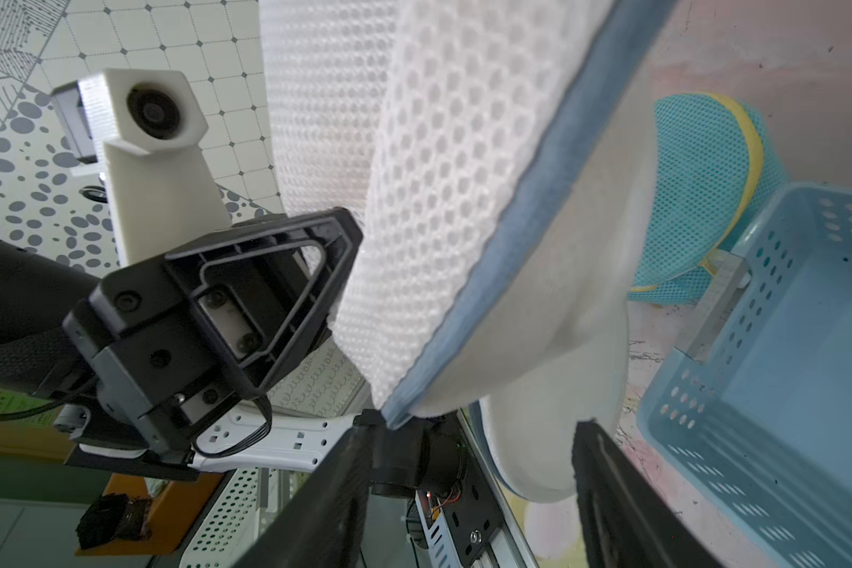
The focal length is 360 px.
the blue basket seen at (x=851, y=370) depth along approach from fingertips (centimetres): 13.5
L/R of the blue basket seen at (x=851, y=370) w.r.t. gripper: right
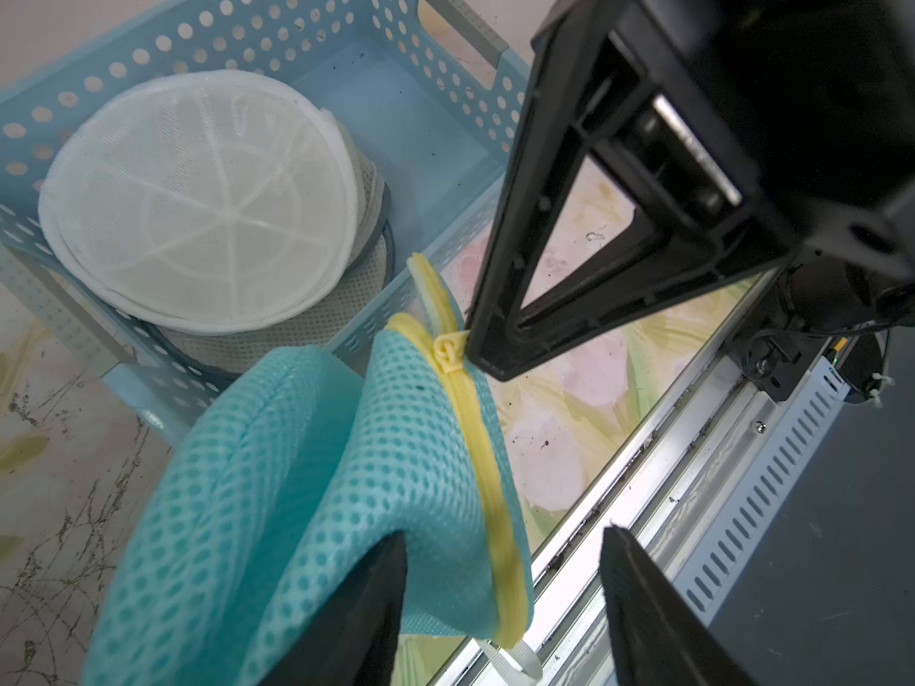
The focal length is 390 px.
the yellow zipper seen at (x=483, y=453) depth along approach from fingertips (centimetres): 2.0
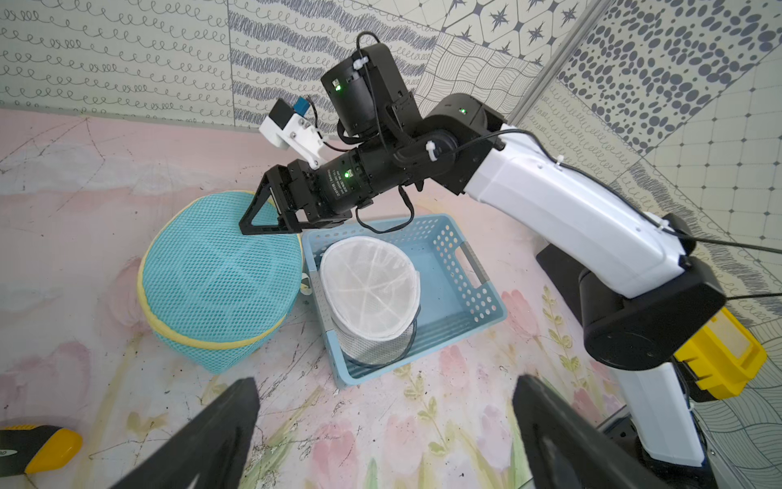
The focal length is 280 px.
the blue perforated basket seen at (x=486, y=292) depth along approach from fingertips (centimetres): 32.9
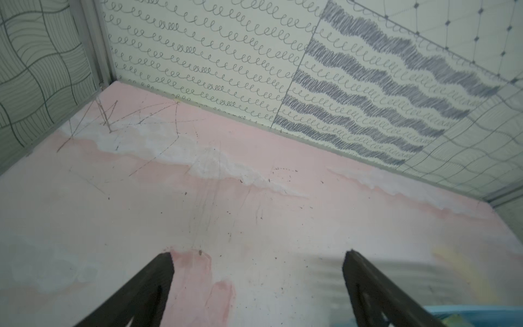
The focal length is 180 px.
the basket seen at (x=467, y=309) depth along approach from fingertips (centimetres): 6.0
